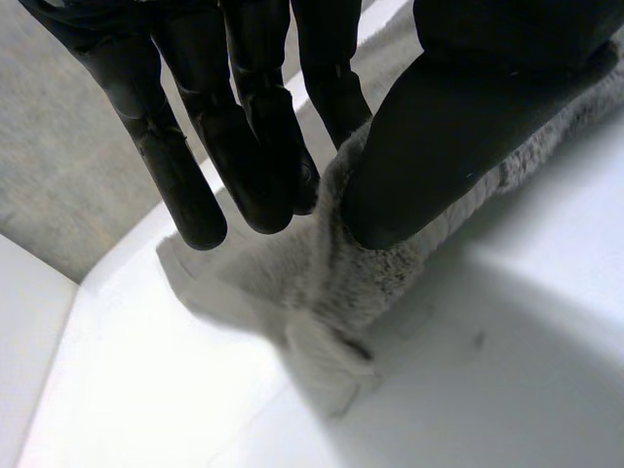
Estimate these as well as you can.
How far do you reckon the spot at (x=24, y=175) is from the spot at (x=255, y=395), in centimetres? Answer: 57.5 centimetres.
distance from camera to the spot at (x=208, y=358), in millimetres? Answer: 232 millimetres.
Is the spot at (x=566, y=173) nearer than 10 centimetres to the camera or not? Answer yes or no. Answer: No.
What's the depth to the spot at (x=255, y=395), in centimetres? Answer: 18.1 centimetres.
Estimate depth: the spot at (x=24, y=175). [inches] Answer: 22.0 inches.
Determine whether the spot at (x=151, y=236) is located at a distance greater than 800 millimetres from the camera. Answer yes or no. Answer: No.
